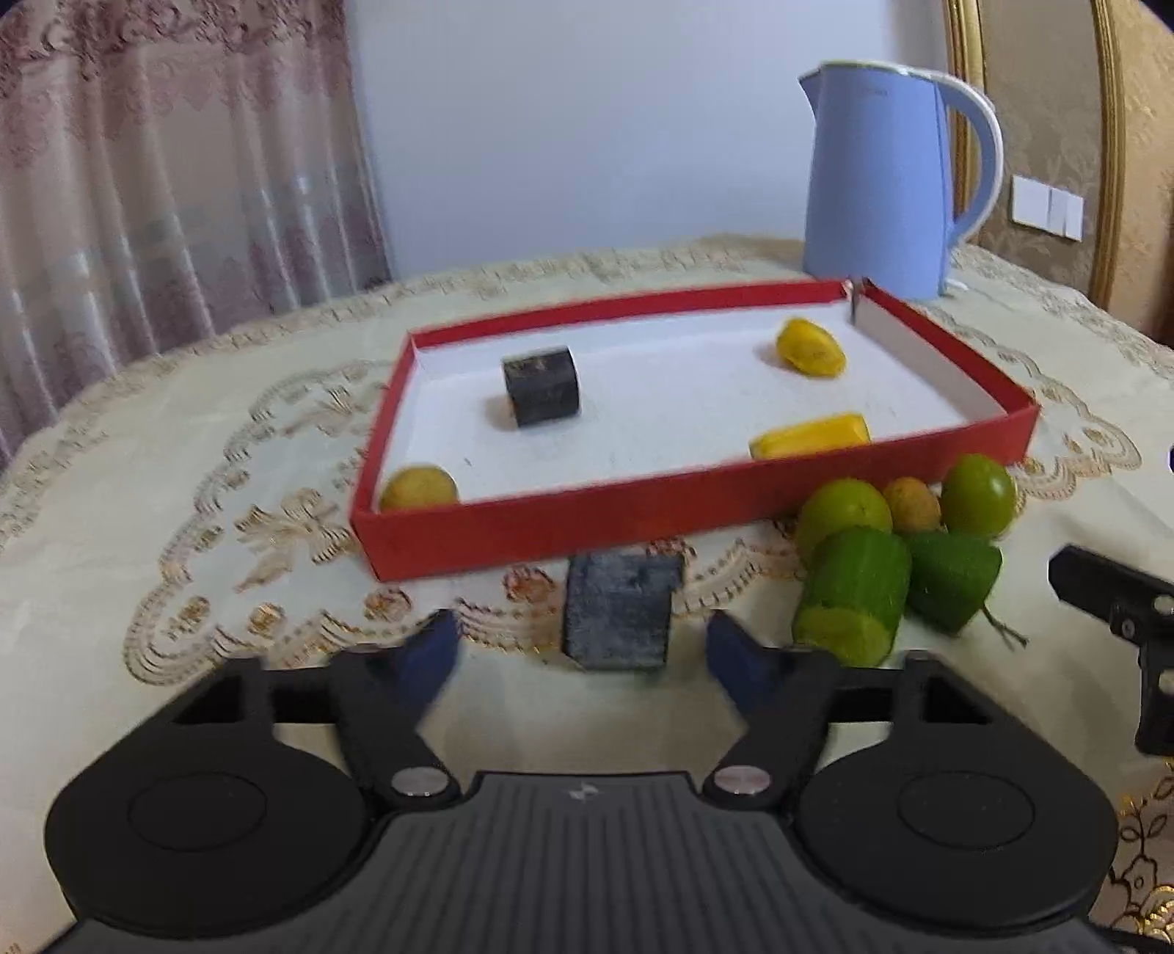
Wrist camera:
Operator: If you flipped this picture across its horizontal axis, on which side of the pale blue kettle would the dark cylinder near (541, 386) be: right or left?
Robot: Left.
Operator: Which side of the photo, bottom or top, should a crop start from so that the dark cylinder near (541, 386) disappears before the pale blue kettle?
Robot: Bottom.
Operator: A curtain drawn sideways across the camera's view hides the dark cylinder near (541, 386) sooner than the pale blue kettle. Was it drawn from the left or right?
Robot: Left.
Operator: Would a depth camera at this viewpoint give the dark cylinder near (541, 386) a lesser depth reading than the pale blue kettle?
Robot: Yes.
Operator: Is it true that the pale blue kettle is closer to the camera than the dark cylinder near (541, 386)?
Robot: No.
